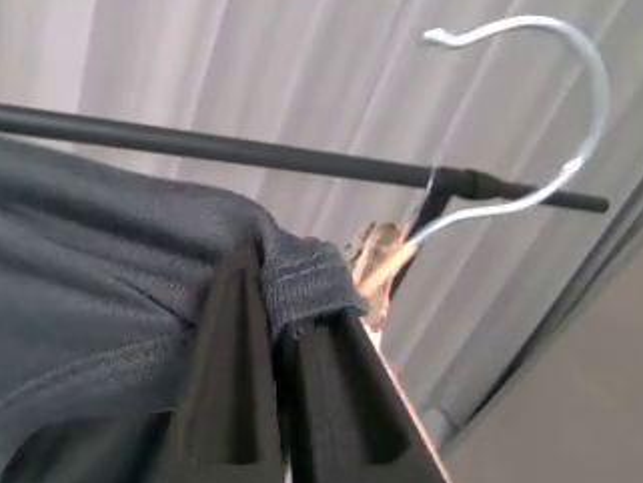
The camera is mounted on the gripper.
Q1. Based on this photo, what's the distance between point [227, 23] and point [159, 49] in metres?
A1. 0.12m

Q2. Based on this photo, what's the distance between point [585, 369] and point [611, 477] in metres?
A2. 0.25m

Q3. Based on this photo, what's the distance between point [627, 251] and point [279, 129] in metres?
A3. 0.90m

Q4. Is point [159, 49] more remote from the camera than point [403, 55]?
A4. no

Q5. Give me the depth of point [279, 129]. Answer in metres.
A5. 1.26m

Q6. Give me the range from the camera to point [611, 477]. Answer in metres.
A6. 1.60m

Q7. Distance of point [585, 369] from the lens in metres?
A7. 1.69m

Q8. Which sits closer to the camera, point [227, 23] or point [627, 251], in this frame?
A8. point [227, 23]

